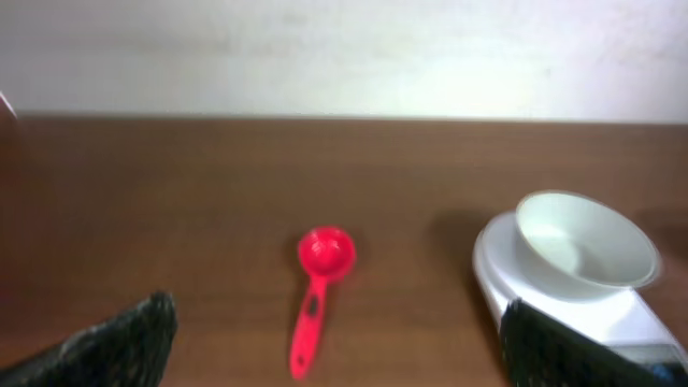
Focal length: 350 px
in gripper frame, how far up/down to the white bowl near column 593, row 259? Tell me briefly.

It's 14.3 cm down in the gripper's frame.

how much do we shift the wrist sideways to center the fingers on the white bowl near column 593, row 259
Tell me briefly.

Should be 25.5 cm right.

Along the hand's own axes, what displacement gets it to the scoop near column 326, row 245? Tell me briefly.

You'd move 2.0 cm left, 15.0 cm down and 25.4 cm forward.

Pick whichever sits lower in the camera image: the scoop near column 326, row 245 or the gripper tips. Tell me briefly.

In the camera image, the gripper tips appear lower than the scoop near column 326, row 245.

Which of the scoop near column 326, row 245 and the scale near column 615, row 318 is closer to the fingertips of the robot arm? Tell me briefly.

Nearer: the scoop

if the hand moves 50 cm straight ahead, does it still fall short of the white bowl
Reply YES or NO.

NO

